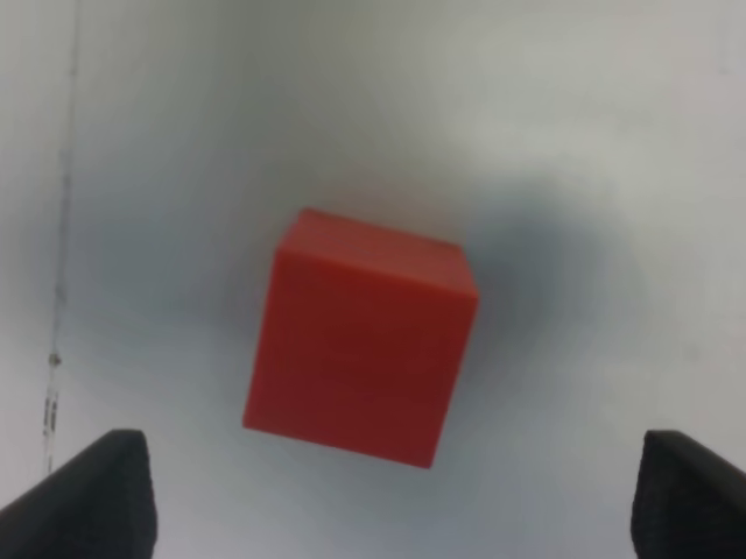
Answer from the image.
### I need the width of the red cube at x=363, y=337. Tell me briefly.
From the image, the width of the red cube at x=363, y=337 is estimated at 0.041 meters.

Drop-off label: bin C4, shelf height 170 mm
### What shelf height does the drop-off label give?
170 mm

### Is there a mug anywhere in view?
No, there is no mug in view.

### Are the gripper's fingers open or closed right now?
They are open.

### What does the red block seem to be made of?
It looks like a smooth, solid material, possibly plastic or painted wood.

